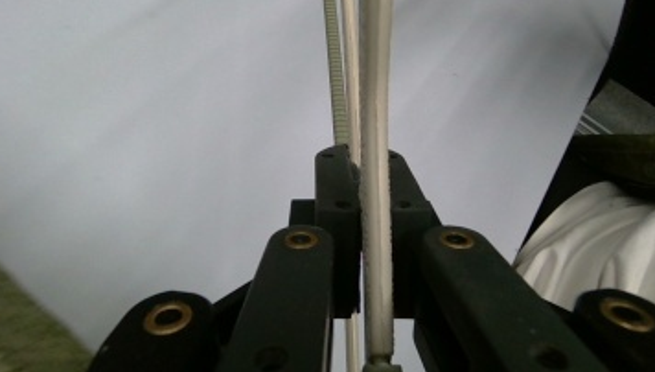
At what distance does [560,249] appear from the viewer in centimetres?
35.5

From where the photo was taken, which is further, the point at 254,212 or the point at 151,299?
the point at 254,212

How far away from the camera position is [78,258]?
0.798 feet

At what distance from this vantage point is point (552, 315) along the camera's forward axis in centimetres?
5.8

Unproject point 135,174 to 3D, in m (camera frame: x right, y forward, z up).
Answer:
(-0.131, 0.272, 0.008)

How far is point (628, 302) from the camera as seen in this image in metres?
0.063

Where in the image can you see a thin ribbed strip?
(337,59)

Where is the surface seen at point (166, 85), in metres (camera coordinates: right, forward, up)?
(-0.123, 0.306, 0.077)

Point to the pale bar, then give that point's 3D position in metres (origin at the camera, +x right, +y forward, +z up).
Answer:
(376, 98), at (0.009, 0.072, 0.016)

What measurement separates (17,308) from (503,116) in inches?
15.07

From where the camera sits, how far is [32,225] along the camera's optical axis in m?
0.246

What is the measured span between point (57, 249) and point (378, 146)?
247 mm

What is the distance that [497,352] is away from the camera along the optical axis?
0.052m

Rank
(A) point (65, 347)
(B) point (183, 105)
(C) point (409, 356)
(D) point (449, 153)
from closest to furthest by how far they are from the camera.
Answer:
(A) point (65, 347), (C) point (409, 356), (B) point (183, 105), (D) point (449, 153)

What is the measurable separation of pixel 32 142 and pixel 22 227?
60 mm

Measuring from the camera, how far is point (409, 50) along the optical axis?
1.217ft

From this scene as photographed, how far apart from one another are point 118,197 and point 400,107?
22.7 centimetres

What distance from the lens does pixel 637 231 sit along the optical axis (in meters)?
0.313

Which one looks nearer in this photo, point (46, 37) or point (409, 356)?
point (409, 356)
